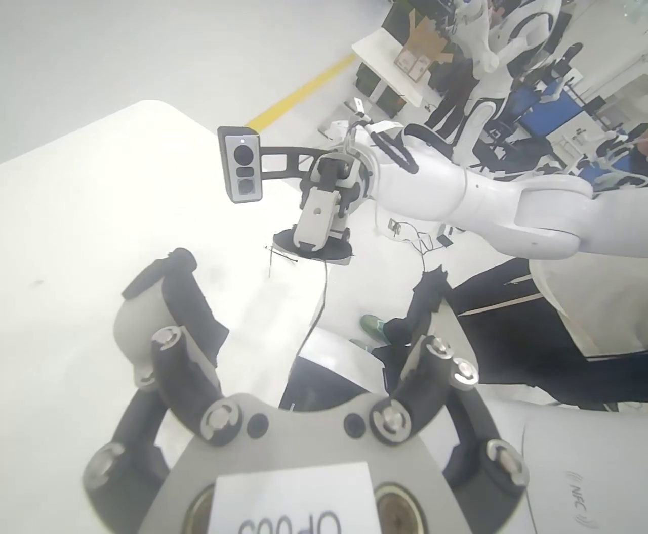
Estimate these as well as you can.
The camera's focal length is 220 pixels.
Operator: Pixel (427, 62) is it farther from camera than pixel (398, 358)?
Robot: yes
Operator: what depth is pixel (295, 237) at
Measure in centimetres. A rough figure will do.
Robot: 15 centimeters
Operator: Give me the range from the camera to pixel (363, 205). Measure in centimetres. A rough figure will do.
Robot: 183 centimeters
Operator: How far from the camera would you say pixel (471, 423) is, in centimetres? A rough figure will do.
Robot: 7 centimeters
